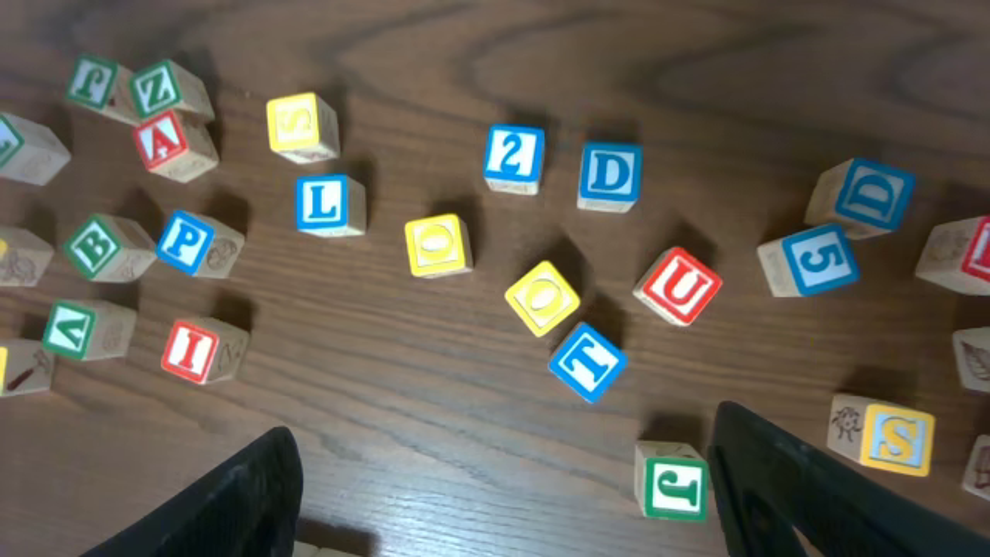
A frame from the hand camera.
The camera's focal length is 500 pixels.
If you set the green-faced cube at 112,246 next to the yellow cube at 542,296 on a table, which would be smaller?
the yellow cube

Relative to the yellow cube at 542,296, is the green-faced cube at 112,246 on the left or the right in the image?
left

where is the red-faced cube at 678,285 relative to the yellow cube at 542,296 in camera left/right, up/down, forward/back terms? (Unit: cm)
right: 6.8 cm, up: 0.6 cm, back: 0.8 cm

Does the red-faced cube at 678,285 exceed the width that fits between gripper fingers opened to 5 cm?
nope

